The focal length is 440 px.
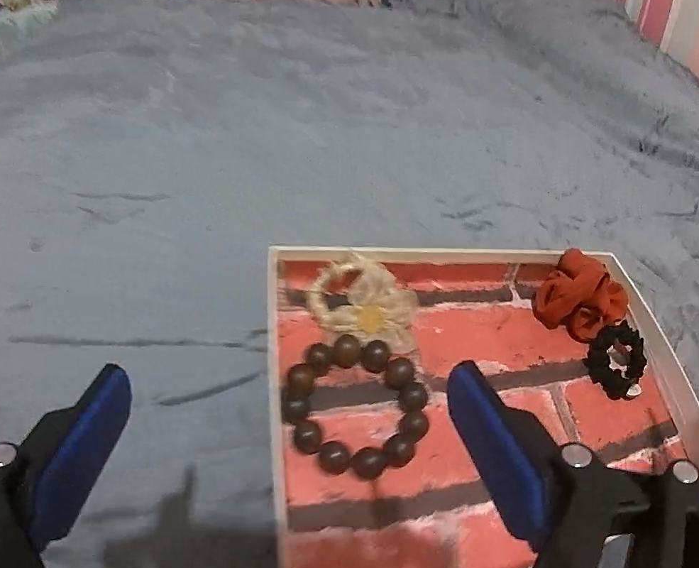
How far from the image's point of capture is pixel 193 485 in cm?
21.4

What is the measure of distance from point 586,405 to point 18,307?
1.445 feet

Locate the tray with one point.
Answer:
[279,413]

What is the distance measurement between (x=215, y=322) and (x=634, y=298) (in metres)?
0.369

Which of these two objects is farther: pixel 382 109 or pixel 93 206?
pixel 382 109

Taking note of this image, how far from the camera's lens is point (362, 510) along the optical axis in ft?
0.736

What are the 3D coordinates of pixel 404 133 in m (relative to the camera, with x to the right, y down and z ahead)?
(0.074, -0.190, 0.536)

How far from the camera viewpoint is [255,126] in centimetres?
49.3

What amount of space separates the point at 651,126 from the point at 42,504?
0.938 meters

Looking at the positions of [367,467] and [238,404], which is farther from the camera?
[238,404]

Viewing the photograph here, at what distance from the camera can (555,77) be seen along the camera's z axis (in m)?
0.862

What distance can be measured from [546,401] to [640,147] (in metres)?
0.635

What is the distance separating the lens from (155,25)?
0.745m

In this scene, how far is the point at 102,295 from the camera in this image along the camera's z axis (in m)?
0.288

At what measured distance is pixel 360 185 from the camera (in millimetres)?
438

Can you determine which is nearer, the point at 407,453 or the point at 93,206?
the point at 407,453

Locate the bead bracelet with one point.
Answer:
(354, 405)

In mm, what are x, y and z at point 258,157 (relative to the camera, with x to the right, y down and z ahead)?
(-96, -136, 448)

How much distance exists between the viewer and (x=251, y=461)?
0.761 feet
